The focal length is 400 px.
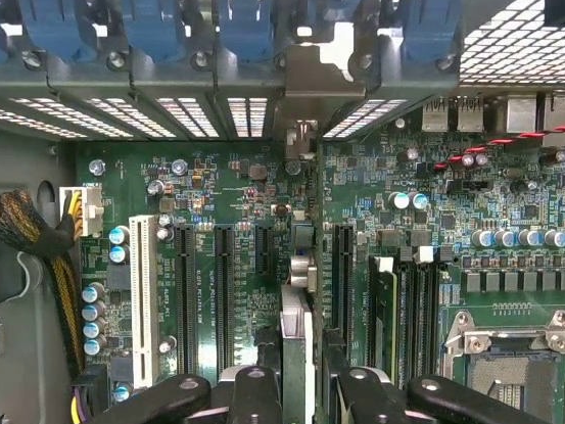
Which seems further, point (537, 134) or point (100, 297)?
point (100, 297)

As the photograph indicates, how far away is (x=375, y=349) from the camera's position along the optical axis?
21.2 cm

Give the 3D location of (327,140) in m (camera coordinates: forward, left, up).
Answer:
(0.207, -0.023, 0.037)

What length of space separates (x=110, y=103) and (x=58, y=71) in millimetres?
23

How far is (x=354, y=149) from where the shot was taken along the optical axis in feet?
0.69

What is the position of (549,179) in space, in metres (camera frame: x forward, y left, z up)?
(0.219, -0.145, 0.018)

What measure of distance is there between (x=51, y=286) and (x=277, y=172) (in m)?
0.12

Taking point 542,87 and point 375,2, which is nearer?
point 375,2

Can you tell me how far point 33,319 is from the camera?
17.4cm

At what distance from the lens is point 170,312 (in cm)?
20.8

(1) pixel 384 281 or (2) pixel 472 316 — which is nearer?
(1) pixel 384 281

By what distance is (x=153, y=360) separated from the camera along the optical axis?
0.653 ft

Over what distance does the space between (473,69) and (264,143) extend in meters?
0.10

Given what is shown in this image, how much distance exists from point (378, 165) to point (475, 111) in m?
0.05

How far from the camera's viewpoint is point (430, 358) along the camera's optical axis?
21.7cm

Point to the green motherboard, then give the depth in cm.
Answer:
(225, 181), 20.8 cm

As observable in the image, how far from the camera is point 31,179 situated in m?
0.17

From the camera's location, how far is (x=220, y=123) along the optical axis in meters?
0.15

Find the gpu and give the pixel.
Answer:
(295, 359)
